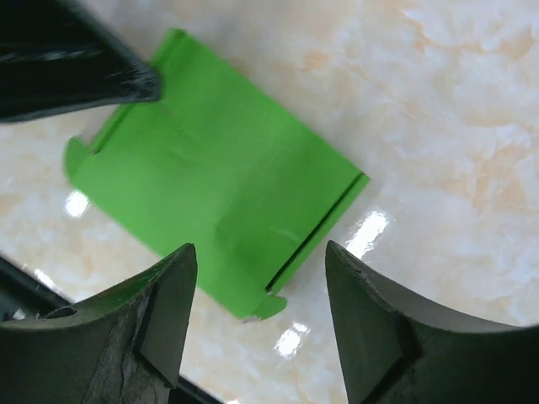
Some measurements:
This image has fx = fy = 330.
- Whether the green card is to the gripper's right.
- No
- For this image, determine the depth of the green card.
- Somewhere near 178mm.
